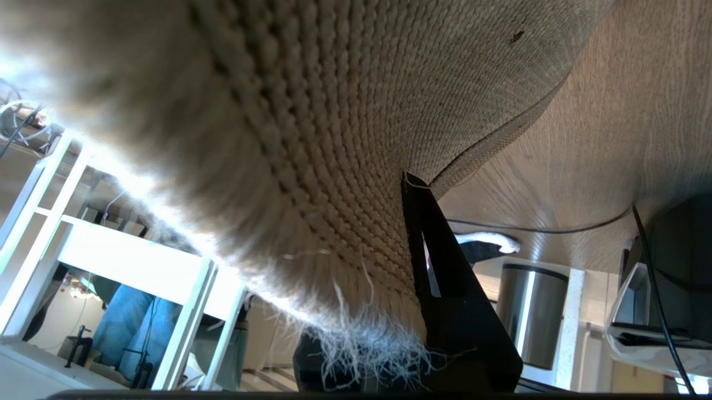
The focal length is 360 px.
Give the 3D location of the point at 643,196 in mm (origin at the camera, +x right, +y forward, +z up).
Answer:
(452, 555, 14)

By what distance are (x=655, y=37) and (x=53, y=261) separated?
1623mm

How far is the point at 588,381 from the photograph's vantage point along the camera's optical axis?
1.036 meters

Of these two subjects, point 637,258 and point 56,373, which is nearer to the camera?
point 637,258

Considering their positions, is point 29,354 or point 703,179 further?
point 29,354

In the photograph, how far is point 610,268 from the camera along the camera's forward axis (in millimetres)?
976

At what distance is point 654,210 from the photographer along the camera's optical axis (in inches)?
22.91

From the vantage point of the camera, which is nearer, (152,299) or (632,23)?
(632,23)

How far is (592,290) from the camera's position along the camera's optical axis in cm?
107.6

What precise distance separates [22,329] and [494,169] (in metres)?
1.490

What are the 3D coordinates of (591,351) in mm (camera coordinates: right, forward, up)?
(705, 1058, -434)

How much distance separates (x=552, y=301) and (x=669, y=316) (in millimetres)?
766

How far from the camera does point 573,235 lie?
32.11 inches

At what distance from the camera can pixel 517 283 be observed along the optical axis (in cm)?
121.5

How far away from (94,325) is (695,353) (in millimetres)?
1454

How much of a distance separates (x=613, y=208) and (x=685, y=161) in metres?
0.191

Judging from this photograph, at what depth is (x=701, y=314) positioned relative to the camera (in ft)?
1.277

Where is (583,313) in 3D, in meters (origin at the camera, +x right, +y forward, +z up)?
(0.698, 1.082, -0.326)

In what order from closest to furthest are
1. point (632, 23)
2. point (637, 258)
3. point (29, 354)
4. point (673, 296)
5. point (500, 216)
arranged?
point (632, 23), point (673, 296), point (637, 258), point (500, 216), point (29, 354)

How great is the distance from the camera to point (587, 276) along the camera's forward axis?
3.550 feet

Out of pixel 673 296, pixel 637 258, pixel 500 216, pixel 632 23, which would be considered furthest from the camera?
pixel 500 216

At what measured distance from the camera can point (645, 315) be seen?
509mm

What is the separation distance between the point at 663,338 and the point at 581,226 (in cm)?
33.5
